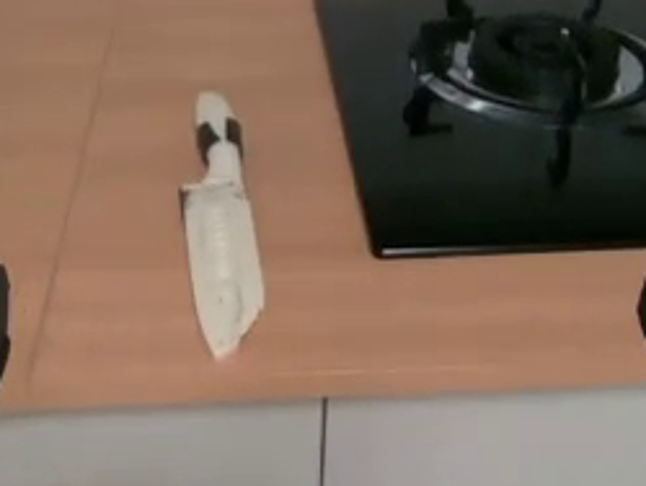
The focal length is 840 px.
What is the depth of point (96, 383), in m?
0.428
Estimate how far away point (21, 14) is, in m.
0.792
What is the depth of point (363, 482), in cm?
51.8
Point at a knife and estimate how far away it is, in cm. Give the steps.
Location: (228, 285)
Edge pixels: (183, 230), (252, 220)
Apparent span = sqrt((252 - 183)**2 + (230 - 220)**2) = 70 px
Actual span ~ 4.2 cm
Depth = focal length * actual span / apparent span = 840 * 4.2 / 70 = 50.4 cm
